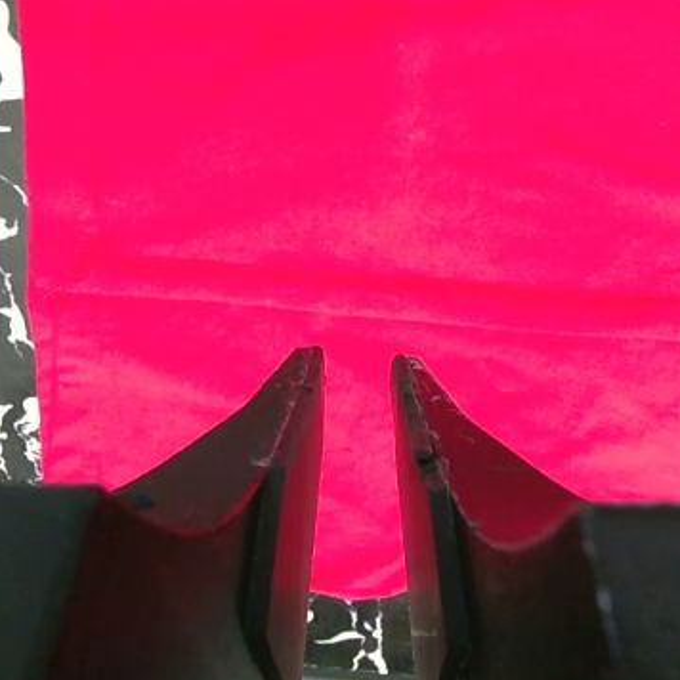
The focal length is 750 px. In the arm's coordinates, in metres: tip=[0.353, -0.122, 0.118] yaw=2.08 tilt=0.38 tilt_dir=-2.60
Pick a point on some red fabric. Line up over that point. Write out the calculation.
Red fabric: at (617, 153)
Spot straight below the gripper: (366, 186)
Gap right in the picture ~ 0.079 m
Gap up in the picture ~ 0.014 m
Picture right, in the arm's axes = (cos(yaw), sin(yaw)) = (cos(2.08), sin(2.08)) = (-0.487, 0.873)
Picture up, in the arm's axes = (-sin(yaw), cos(yaw)) = (-0.873, -0.487)
Move = gap right * picture right + gap up * picture up = 0.079 * (-0.487, 0.873) + 0.014 * (-0.873, -0.487) = (-0.051, 0.062) m
Target = tip + move = (0.353, -0.122) + (-0.051, 0.062) = (0.302, -0.060) m
Distance to move = sqrt((-0.051)**2 + 0.062**2) = 0.080 m
Lined up before the move (within 0.02 m)? 0.080 >= 0.02, so no
